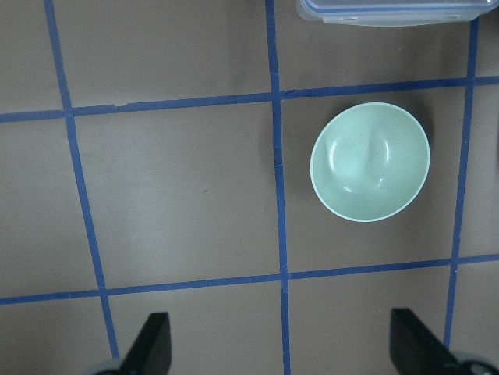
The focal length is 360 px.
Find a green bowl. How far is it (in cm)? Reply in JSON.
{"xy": [369, 160], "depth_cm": 45.3}
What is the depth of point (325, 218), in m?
0.477
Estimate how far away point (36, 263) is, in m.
0.475
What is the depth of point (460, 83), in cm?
43.8
